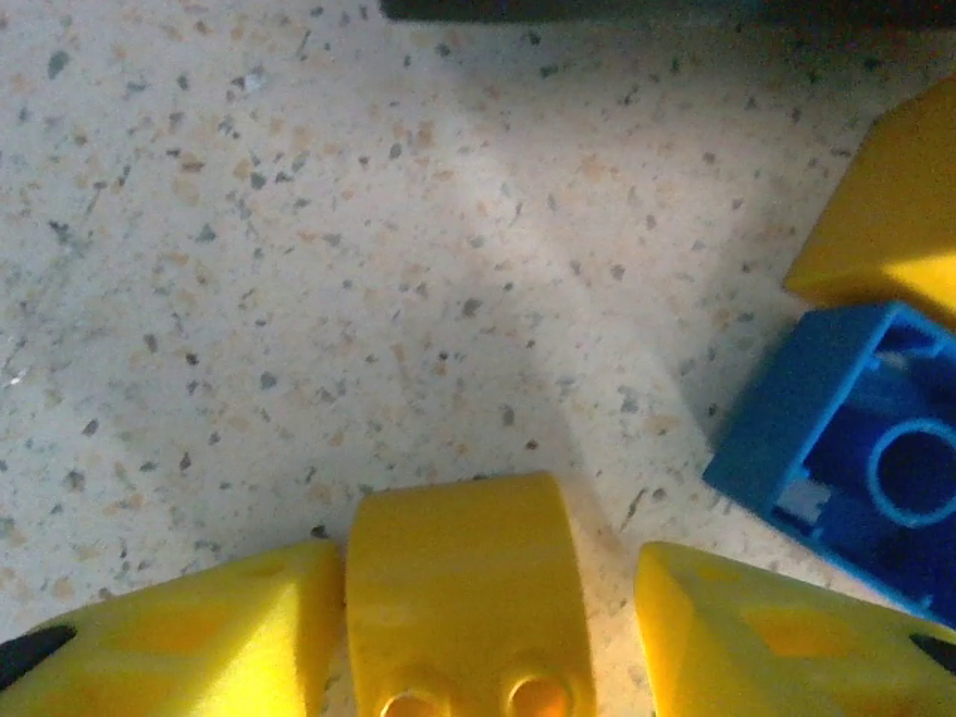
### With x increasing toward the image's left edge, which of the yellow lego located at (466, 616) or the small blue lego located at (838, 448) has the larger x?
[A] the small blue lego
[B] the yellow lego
B

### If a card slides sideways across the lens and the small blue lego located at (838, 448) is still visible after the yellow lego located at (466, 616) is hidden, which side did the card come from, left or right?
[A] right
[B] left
B

